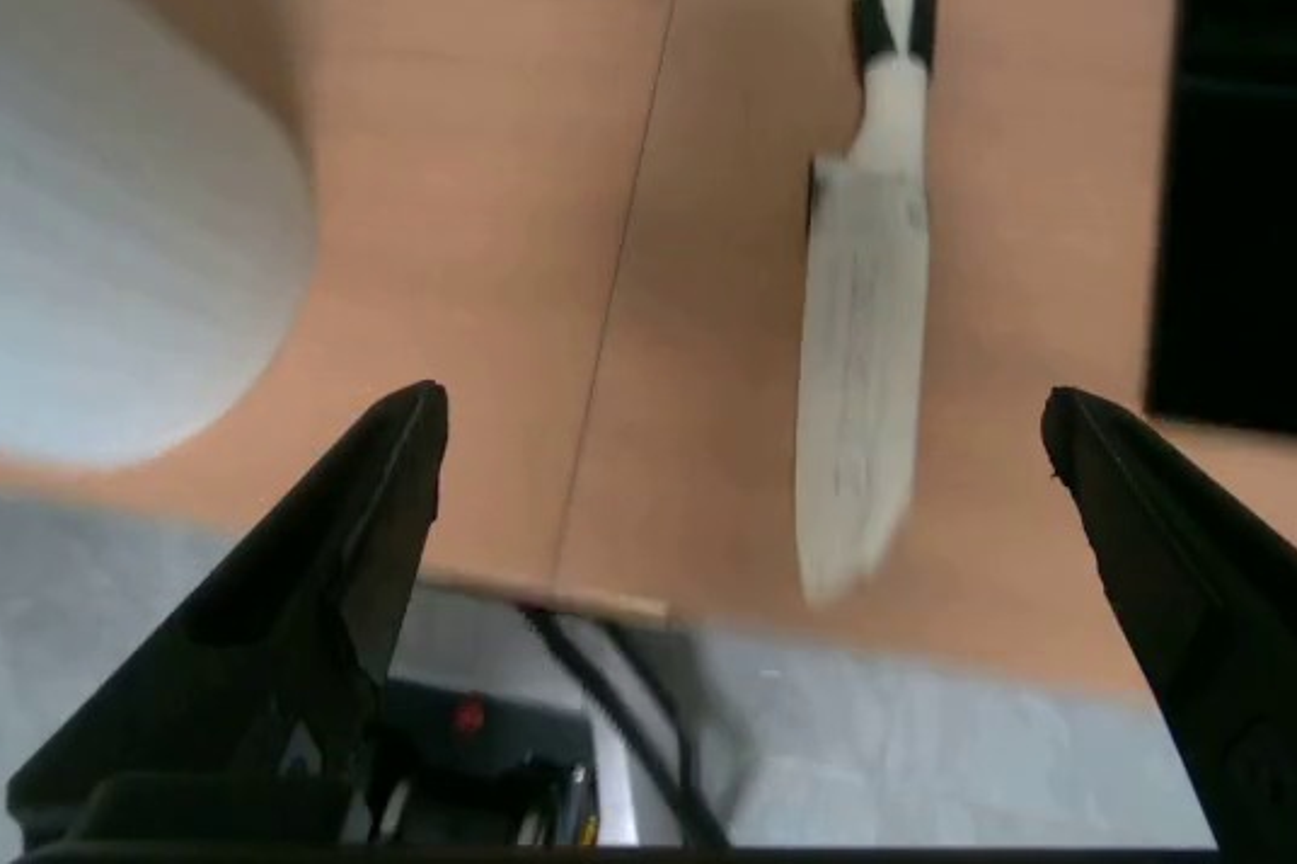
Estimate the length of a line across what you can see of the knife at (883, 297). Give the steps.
True size ≈ 4.7 cm
Edge pixels: (807, 293), (925, 300)
Size in the image = √((925 - 807)² + (300 - 293)²) = 118 px
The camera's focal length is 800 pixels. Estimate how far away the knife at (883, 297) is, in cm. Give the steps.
Depth = focal length × true size / size in the image = 800 × 4.7 / 118 = 31.9 cm
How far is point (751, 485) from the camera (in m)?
0.31
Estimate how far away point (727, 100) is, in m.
0.34
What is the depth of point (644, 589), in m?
0.31
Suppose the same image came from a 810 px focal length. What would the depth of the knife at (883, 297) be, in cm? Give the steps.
Depth = focal length × true size / size in the image = 810 × 4.7 / 118 = 32.3 cm
